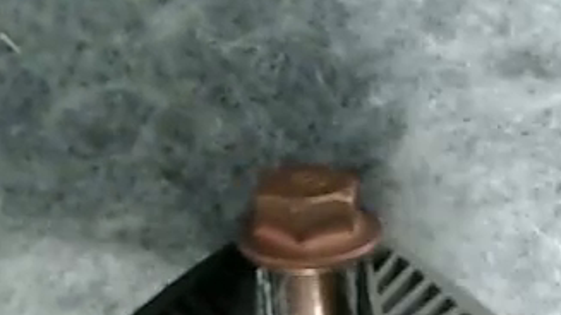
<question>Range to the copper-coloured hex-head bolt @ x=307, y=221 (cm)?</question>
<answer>10.8</answer>
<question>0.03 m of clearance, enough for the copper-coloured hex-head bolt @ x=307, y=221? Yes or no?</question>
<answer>Yes</answer>
